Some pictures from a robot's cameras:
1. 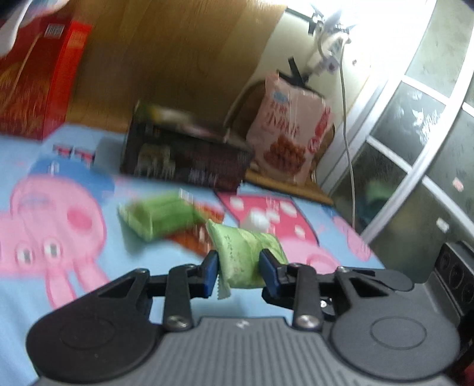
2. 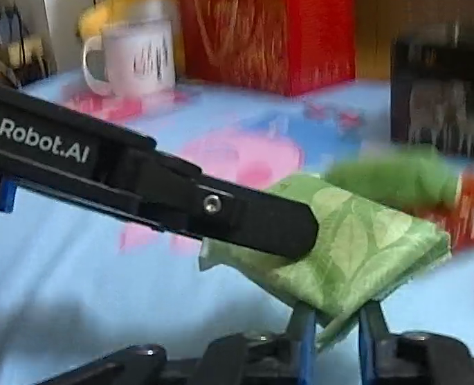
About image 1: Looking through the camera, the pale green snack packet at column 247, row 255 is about 15 centimetres away.
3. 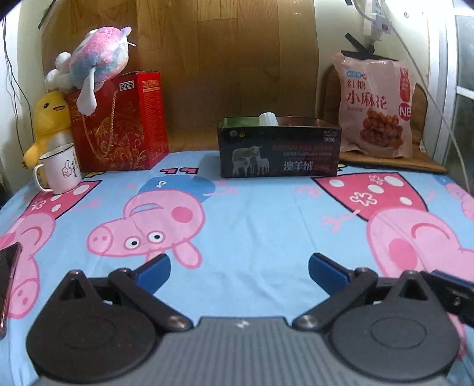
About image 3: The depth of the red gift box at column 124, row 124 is 37 centimetres.
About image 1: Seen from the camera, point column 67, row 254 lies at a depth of 15 centimetres.
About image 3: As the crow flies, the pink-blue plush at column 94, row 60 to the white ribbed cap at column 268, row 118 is 35 centimetres.
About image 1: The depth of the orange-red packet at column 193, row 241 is 24 centimetres.
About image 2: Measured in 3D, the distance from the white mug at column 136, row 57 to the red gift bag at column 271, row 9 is 17 centimetres.
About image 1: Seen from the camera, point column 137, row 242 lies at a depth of 20 centimetres.
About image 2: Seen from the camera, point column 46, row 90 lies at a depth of 70 centimetres.
